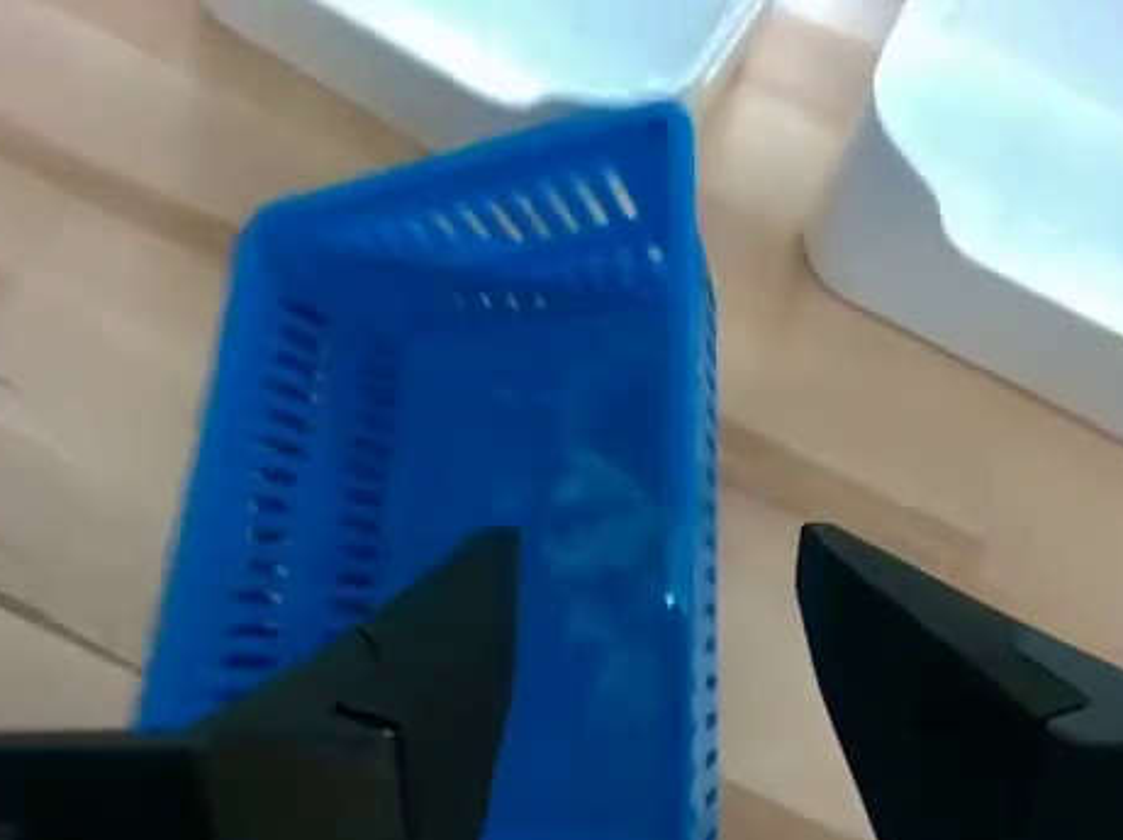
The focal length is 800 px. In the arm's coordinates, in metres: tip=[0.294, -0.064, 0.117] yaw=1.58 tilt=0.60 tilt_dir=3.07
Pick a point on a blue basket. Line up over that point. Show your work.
Blue basket: pixel (466, 385)
Where the gripper would land: (633, 597)
Error right in the picture ≈ -0.042 m
Error up in the picture ≈ 0.053 m
Picture right, in the arm's axes = (cos(yaw), sin(yaw)) = (cos(1.58), sin(1.58)) = (-0.009, 1.000)
Picture up, in the arm's axes = (-sin(yaw), cos(yaw)) = (-1.000, -0.009)
Move = error right · picture right + error up · picture up = -0.042 · (-0.009, 1.000) + 0.053 · (-1.000, -0.009) = (-0.053, -0.042) m
Target = tip + move = (0.294, -0.064) + (-0.053, -0.042) = (0.241, -0.106) m
Length of the move = √((-0.053)² + (-0.042)²) = 0.068 m
Lined up before moving (within 0.02 m)? 0.068 ≥ 0.02, so no
